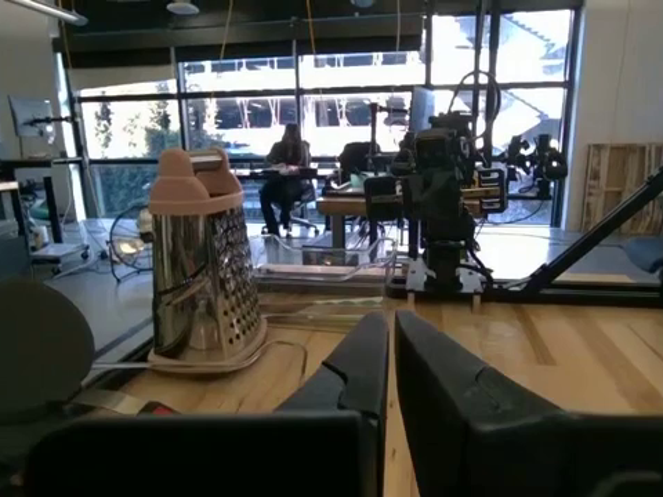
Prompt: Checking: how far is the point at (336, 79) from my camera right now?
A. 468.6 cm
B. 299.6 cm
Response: A.

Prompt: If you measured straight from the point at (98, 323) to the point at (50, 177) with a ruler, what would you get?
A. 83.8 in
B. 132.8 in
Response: A.

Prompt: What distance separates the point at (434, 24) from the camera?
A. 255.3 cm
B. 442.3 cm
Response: B.

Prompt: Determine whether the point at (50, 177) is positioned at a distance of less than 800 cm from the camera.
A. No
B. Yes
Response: B.

